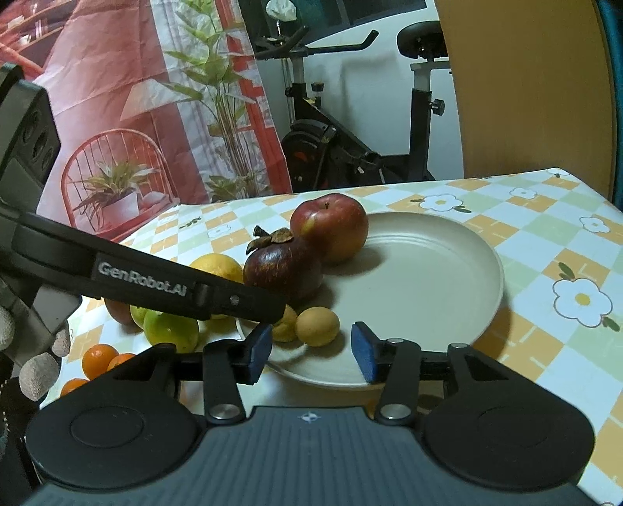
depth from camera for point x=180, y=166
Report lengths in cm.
95.8 cm.

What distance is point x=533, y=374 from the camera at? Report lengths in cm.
11.7 cm.

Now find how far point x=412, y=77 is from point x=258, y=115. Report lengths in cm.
66.0 cm.

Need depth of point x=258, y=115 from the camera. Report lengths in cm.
109.5 cm.

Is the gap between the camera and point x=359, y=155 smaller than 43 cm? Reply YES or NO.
NO.

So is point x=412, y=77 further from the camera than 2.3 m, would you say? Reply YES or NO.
NO.

